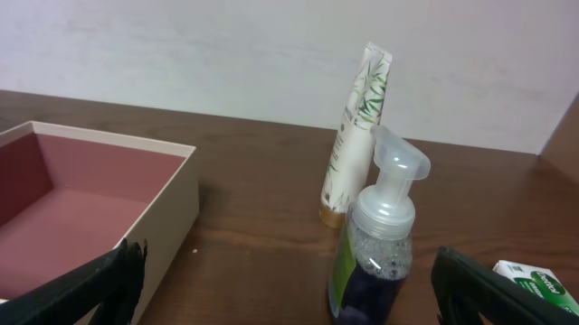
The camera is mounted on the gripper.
1. If the camera were centred on the lotion tube @ x=357, y=135 and should pan to centre the green packet @ x=534, y=280, which pan direction would be an error, left or right?
a) right
b) left
b
2. Would a left-to-right scan of this photo reach the lotion tube @ x=357, y=135 before the green packet @ x=534, y=280?
a) no
b) yes
b
3. For an observer way out past the green packet @ x=534, y=280 and the pump bottle @ x=379, y=244, facing the camera, which would be the background object, the pump bottle @ x=379, y=244 or the green packet @ x=534, y=280?
a) the pump bottle
b) the green packet
a
